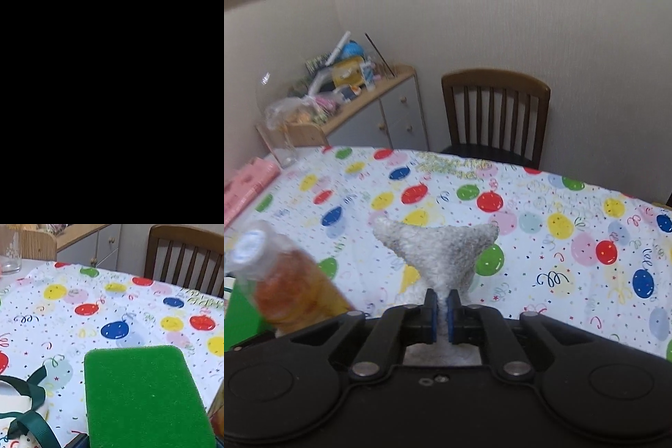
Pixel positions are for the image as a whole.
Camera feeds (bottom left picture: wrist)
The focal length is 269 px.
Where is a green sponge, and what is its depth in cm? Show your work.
Position in the image: (148, 429)
Edge pixels: (89, 435), (208, 419)
Size in pixels = √((208 - 89)² + (435 - 419)²) = 120 px
Actual size ≈ 6.0 cm
Distance from the camera = focal length × actual size / size in pixels = 269 × 6.0 / 120 = 13.4 cm
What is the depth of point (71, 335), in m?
0.345
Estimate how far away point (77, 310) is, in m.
0.392
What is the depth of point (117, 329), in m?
0.372
